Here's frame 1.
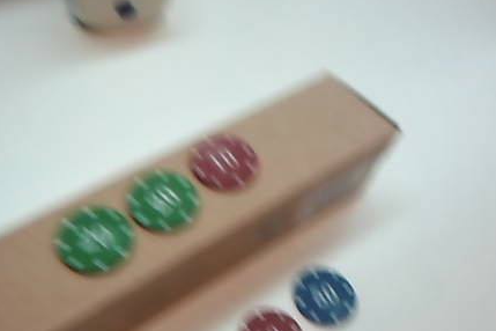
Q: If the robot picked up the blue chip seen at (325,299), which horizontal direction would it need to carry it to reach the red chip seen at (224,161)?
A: left
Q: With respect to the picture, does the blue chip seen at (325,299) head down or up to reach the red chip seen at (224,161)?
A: up
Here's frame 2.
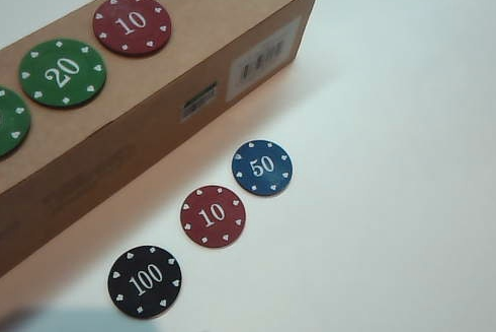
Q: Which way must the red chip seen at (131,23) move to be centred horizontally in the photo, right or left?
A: right
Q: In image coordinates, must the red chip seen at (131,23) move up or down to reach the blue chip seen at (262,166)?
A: down
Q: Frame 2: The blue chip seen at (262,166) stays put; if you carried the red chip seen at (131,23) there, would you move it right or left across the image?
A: right
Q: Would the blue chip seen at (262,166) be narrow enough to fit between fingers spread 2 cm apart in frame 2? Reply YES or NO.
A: NO
